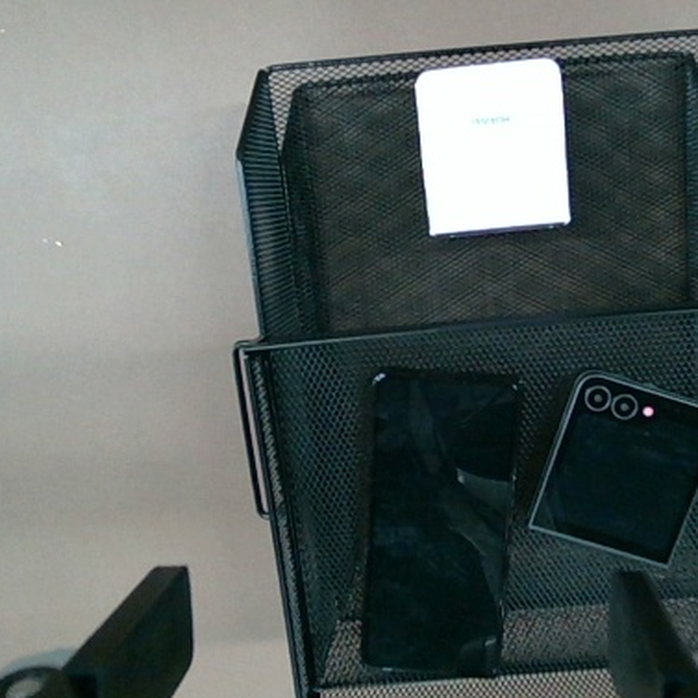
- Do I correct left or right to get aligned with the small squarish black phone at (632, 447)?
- right
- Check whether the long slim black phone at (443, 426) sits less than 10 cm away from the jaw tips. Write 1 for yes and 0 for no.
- 0
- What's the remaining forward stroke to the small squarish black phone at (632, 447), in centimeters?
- 16.9 cm
